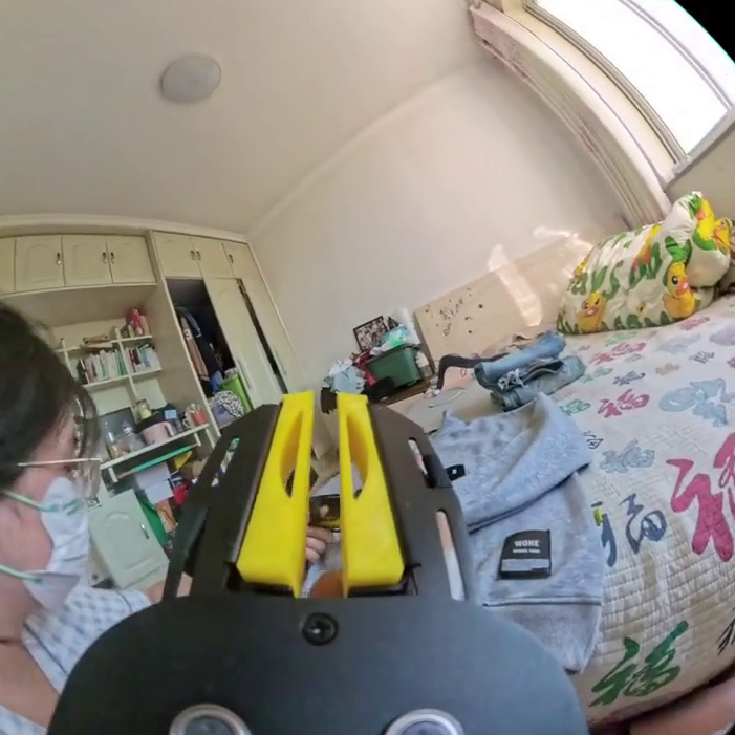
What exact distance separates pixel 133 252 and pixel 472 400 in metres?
3.384

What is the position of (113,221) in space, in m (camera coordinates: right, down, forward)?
(-2.510, -1.608, 2.099)

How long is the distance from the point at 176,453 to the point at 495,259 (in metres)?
3.404

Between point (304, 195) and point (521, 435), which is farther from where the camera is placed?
point (304, 195)

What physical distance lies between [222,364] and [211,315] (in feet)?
1.994

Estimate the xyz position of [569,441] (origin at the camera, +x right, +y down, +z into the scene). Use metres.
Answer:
(0.392, 0.129, 0.488)

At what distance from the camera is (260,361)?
3209 millimetres

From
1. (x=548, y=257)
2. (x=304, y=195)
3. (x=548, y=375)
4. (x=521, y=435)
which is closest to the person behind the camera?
(x=521, y=435)

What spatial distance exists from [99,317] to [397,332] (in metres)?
3.153

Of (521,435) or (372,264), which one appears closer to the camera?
(521,435)

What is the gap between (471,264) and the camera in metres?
2.762

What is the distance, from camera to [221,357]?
9.622 ft

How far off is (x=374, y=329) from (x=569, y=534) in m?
3.020

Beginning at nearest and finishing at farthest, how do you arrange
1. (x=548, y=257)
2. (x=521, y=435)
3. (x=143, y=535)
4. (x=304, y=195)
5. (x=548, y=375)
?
1. (x=521, y=435)
2. (x=548, y=375)
3. (x=143, y=535)
4. (x=548, y=257)
5. (x=304, y=195)

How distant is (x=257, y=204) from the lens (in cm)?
334.6

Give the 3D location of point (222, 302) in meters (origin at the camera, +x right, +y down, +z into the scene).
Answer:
(-1.624, -0.776, 3.065)

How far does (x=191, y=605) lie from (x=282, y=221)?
4193mm

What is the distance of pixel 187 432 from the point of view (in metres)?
2.180

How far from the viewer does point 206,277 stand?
117.09 inches

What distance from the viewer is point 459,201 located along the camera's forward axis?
2703 millimetres

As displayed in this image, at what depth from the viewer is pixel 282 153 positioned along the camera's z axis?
8.988 ft

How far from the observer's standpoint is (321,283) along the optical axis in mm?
3475

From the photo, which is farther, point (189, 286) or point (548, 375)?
point (189, 286)
